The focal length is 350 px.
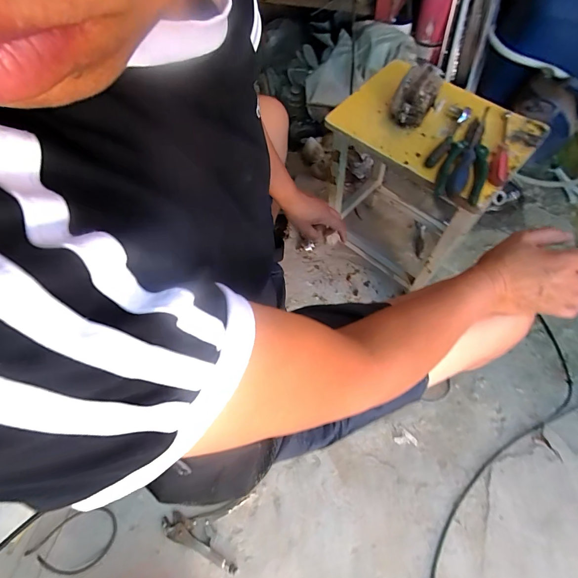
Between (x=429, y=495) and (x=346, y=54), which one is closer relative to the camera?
(x=429, y=495)

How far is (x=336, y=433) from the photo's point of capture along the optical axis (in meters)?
0.421

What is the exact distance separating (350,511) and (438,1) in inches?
57.60

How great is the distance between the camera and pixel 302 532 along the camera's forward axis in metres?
0.694

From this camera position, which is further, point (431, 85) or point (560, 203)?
point (560, 203)

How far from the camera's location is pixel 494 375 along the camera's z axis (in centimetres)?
84.4

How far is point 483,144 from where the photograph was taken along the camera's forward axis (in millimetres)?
593

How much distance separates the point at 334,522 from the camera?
0.701 metres

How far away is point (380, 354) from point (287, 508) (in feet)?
2.023

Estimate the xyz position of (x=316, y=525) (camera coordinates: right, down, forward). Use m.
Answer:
(0.055, 0.477, 0.698)

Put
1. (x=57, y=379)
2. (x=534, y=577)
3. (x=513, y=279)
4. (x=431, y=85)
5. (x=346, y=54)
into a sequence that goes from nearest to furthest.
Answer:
1. (x=57, y=379)
2. (x=513, y=279)
3. (x=431, y=85)
4. (x=534, y=577)
5. (x=346, y=54)

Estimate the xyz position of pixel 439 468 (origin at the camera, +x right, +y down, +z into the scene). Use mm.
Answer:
(326, 388, 748)

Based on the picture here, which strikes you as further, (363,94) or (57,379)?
(363,94)

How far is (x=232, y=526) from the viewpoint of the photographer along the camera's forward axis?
70.4cm

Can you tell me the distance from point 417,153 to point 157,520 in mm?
876

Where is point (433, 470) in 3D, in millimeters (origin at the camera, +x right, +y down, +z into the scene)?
(312, 390, 744)

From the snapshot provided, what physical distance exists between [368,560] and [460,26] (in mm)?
1440

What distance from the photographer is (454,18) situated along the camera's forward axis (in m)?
1.082

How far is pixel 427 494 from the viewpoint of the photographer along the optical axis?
72.1 cm

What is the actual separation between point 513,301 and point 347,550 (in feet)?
1.946

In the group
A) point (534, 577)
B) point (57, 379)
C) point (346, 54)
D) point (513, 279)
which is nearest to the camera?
point (57, 379)

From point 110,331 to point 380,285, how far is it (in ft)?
2.993

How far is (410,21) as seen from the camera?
1191 millimetres
